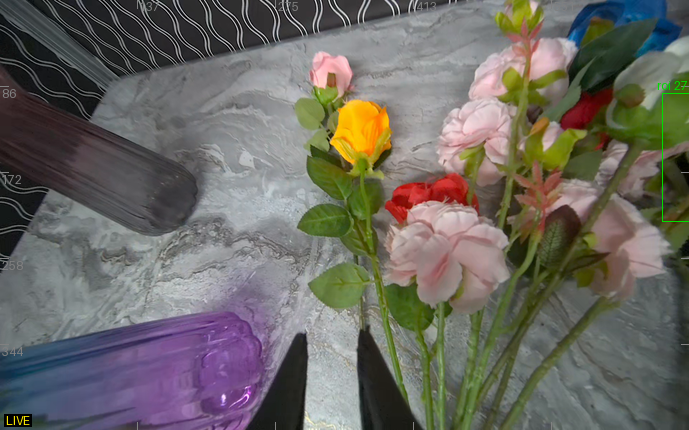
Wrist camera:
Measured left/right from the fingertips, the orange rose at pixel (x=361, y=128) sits 0.03 metres right.
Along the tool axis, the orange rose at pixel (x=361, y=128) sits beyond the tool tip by 0.20 metres.
